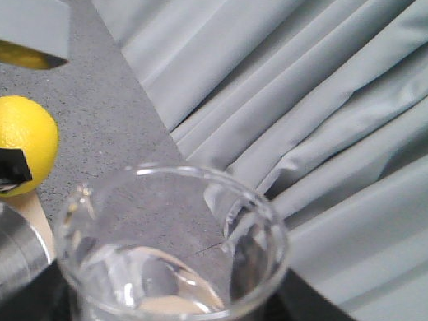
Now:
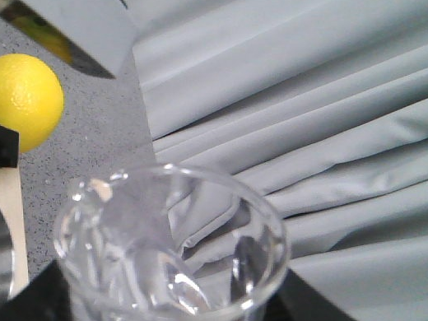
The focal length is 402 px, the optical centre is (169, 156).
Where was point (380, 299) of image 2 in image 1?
out of view
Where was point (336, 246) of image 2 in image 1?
[384, 172]
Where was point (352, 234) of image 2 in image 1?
[396, 156]
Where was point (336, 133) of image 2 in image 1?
[346, 60]
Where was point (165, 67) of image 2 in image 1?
[158, 58]
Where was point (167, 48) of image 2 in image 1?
[154, 39]
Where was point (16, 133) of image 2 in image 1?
moved
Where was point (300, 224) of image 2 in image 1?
[338, 163]
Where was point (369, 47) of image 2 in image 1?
out of view
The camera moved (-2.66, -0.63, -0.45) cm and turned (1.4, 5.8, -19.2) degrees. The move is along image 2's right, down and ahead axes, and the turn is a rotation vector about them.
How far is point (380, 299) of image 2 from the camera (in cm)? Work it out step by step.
In image 1: out of view, so can't triangulate
Estimated depth ≈ 50.7 cm
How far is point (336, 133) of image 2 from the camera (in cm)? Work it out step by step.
In image 1: (346, 60)
Lens distortion: small
With the camera's turn undone = (346, 60) rotated by (-1.4, -5.8, 19.2) degrees = (318, 128)
Shift in x = 318 - 336 = -18 px
Pixels from centre = 318 - 169 = 149 px
Depth = (focal length · move right - pixels from centre · move ahead) / shift = (402 · (-2.66) - 149 · (-0.45)) / (-18) = (-1069.32 - (-67.05)) / (-18) = -1002.27 / (-18) = 55.7 cm
